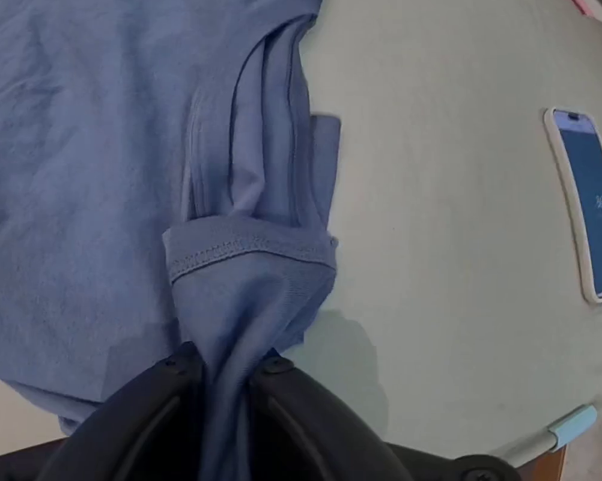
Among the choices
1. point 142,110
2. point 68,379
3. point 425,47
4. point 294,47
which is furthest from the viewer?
point 425,47

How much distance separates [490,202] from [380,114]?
87 mm

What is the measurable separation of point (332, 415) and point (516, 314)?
16.4 cm

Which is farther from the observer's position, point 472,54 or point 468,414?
point 472,54

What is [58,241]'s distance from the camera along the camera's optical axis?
14.0 cm

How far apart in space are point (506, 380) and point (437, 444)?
56mm

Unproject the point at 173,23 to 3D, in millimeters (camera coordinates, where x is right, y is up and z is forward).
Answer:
(-75, 135, 171)

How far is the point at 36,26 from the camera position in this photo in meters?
0.15

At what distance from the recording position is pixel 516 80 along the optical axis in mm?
232

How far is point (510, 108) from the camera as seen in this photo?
0.724 ft

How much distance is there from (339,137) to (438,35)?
142 mm

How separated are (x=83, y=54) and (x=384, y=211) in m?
0.20

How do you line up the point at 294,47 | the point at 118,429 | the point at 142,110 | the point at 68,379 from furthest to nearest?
the point at 294,47
the point at 142,110
the point at 68,379
the point at 118,429

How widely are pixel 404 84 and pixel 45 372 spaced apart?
0.27m

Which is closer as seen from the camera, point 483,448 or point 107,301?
point 107,301

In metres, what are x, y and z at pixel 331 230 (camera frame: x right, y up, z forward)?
(0.015, 0.005, 0.168)

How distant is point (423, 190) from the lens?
0.18m

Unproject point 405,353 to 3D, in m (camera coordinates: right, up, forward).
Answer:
(0.054, -0.057, 0.164)

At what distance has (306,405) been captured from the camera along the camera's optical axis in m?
0.08

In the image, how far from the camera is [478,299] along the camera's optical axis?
0.18 metres

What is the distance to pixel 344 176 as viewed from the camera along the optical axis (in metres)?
0.18

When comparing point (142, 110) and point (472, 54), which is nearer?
point (142, 110)

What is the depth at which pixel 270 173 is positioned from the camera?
0.507 ft
